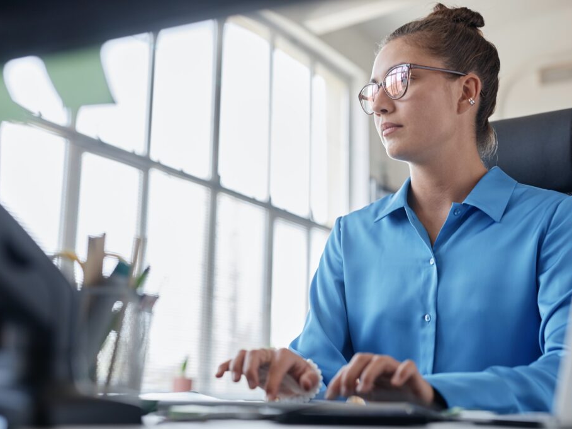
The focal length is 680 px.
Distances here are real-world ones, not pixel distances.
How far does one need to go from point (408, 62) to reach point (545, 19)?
5.38 m

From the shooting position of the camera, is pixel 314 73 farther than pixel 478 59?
Yes

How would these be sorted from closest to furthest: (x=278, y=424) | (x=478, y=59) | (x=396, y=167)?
(x=278, y=424) → (x=478, y=59) → (x=396, y=167)

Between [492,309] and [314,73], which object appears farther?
[314,73]

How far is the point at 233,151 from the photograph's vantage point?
5000mm

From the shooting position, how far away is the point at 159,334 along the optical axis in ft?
13.5

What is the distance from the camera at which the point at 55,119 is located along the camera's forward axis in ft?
12.0

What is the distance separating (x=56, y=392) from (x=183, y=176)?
4092 mm

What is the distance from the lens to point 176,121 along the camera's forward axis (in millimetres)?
4503

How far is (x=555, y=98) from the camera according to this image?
6162 mm

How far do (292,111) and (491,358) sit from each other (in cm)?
464

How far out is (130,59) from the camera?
414 cm

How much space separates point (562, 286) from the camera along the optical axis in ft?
3.91

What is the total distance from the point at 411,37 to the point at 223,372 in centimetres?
92

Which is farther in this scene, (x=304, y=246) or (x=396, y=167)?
(x=396, y=167)

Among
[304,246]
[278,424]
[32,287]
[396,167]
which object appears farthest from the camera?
[396,167]

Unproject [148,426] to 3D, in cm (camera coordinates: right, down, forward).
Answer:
(-10, 16, 52)

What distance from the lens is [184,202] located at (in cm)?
450

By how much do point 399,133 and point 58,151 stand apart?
8.64 feet

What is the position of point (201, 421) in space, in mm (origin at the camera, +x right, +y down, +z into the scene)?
(-75, 184, 610)

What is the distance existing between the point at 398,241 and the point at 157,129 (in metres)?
3.10

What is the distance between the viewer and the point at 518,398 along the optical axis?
976mm

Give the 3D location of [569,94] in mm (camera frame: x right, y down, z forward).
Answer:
(2556, -1088, 6121)
